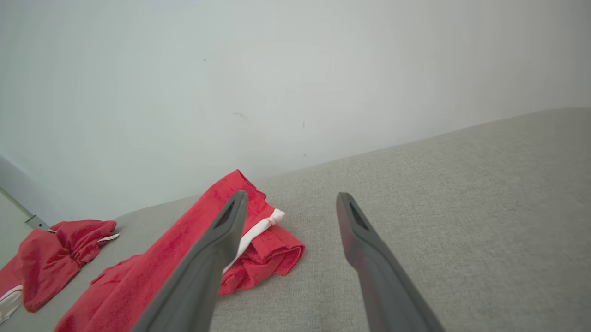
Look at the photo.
Question: How far back from the lens is the spot at pixel column 183, row 128? In inches, please.
Answer: Close to 26.8 inches.

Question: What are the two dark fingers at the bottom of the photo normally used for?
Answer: Gripping and picking up objects

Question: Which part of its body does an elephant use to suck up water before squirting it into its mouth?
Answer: An elephant uses its trunk to suck up water.

Question: Please report the distance between the lens and the spot at pixel column 435, row 168. In inches, please.
Answer: Close to 10.9 inches.

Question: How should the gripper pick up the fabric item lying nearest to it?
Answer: Pinch a raised fold of the fabric between the fingers and lift it slowly so it doesn't slip out.

Question: distance camera the spot at column 274, row 251
In inches, please.
Answer: 8.0 inches or so.

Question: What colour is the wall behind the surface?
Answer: The wall is a plain white or pale grey.

Question: what depth is the spot at pixel column 508, row 74 at
In inches, please.
Answer: The spot at pixel column 508, row 74 sits about 19.1 inches away.

